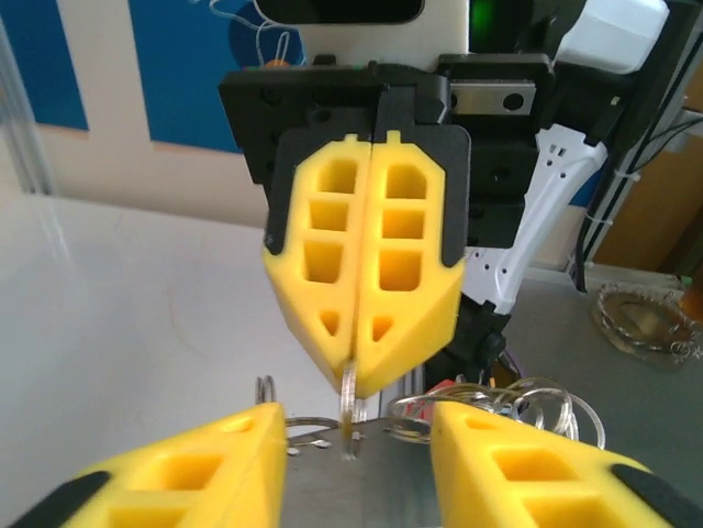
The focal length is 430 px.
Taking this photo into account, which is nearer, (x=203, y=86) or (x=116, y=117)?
(x=203, y=86)

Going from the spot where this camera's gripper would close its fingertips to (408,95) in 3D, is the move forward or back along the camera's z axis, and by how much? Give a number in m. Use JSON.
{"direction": "forward", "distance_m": 0.028}

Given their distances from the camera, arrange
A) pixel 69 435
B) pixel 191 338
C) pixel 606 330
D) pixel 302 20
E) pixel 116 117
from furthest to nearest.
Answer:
pixel 116 117
pixel 606 330
pixel 191 338
pixel 69 435
pixel 302 20

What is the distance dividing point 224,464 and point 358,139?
86 mm

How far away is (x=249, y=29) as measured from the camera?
25.11 inches

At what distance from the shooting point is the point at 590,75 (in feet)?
1.256

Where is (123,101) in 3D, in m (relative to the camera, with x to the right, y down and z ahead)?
(-0.386, -0.273, 0.724)

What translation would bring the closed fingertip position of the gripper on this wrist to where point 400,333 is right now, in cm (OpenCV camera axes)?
(0.9, -1.9, 0.6)

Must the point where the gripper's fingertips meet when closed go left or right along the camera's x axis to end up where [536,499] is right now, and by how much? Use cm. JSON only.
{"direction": "right", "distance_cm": 2.4}

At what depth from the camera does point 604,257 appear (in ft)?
3.415

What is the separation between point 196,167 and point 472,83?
2.408 ft

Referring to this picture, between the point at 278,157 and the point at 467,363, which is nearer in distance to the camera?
the point at 278,157

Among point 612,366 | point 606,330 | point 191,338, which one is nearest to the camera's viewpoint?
point 191,338

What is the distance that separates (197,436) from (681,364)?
0.769 metres

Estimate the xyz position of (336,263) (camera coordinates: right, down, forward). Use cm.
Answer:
(-0.4, 0.0, 11.1)

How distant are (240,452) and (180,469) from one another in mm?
12

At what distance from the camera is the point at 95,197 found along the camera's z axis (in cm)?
84.2

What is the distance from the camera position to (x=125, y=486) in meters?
0.062

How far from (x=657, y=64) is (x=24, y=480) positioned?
2.247 feet

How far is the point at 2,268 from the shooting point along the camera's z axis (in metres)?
0.638

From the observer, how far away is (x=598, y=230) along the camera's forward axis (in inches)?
28.76

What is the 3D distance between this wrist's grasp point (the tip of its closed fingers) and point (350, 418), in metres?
0.007

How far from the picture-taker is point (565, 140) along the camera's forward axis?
0.415 m

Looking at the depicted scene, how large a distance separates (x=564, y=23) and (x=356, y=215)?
0.627 feet

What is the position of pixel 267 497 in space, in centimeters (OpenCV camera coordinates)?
(-1.6, 4.3, 7.9)

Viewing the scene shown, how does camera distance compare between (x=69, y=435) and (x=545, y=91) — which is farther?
(x=69, y=435)

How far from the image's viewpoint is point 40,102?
2.433 feet
